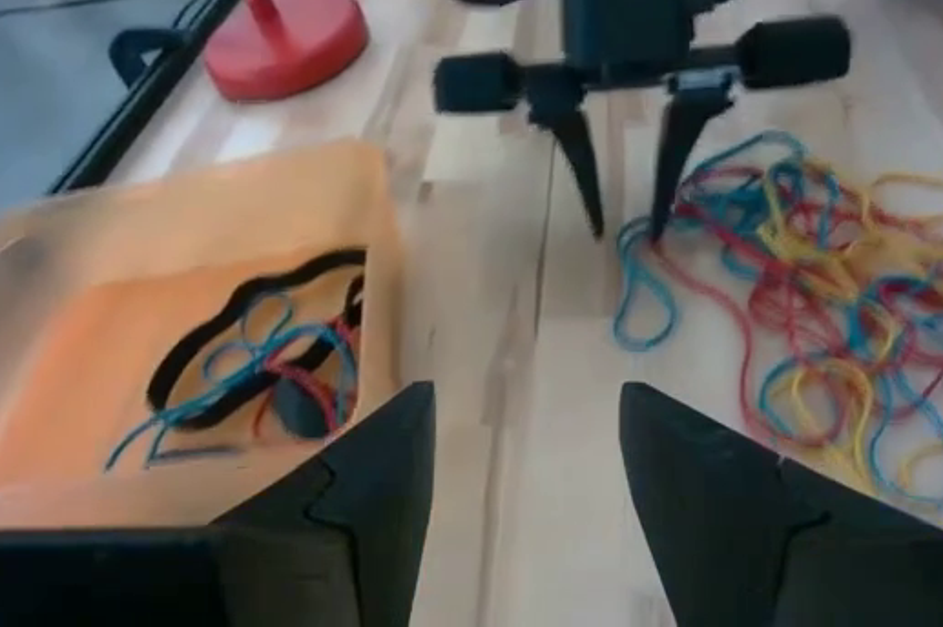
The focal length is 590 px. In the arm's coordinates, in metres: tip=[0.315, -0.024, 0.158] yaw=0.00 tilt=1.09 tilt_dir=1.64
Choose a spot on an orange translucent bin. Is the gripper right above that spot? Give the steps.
Orange translucent bin: at (72, 290)
Where the gripper would land: (560, 624)
Error right in the picture ≈ -0.300 m
Error up in the picture ≈ 0.207 m
Picture right, in the arm's axes = (cos(yaw), sin(yaw)) = (cos(0.00), sin(0.00)) = (1.000, 0.000)
Picture up, in the arm's axes = (-sin(yaw), cos(yaw)) = (0.000, 1.000)
Move = error right · picture right + error up · picture up = -0.300 · (1.000, 0.000) + 0.207 · (0.000, 1.000) = (-0.300, 0.207) m
Target = tip + move = (0.315, -0.024) + (-0.300, 0.207) = (0.015, 0.183) m
Distance to move = √((-0.300)² + 0.207²) = 0.364 m
Lined up (within 0.02 m)? 0.364 ≥ 0.02, so no
